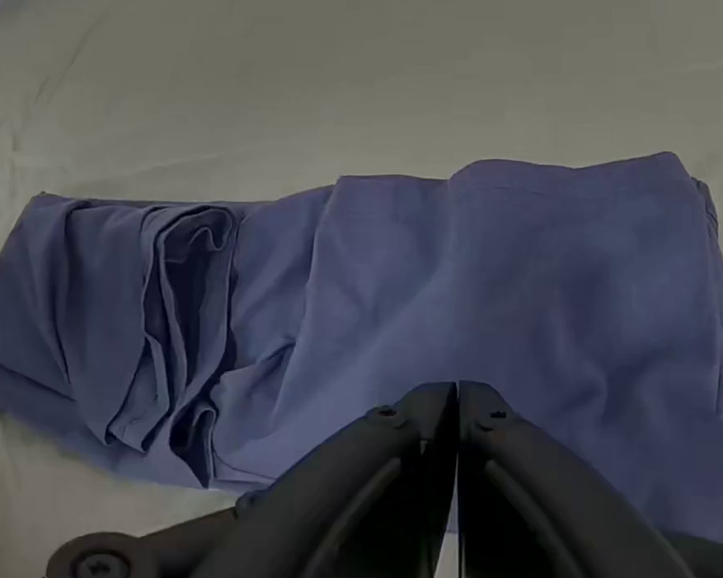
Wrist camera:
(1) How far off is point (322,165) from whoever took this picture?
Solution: It's 0.284m away.
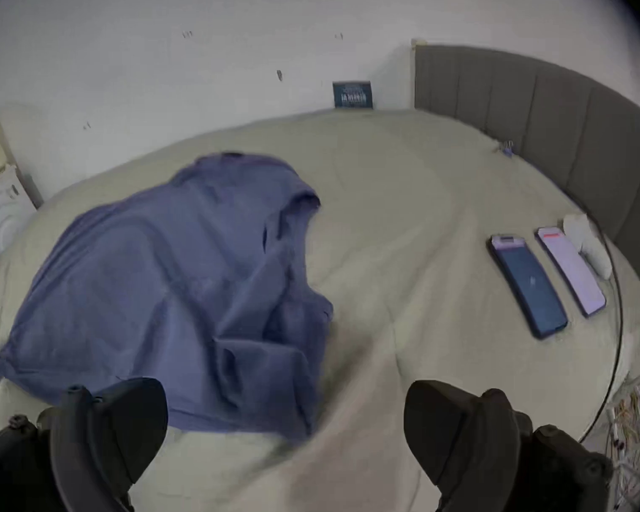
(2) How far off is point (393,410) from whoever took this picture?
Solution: It's 0.161m away.
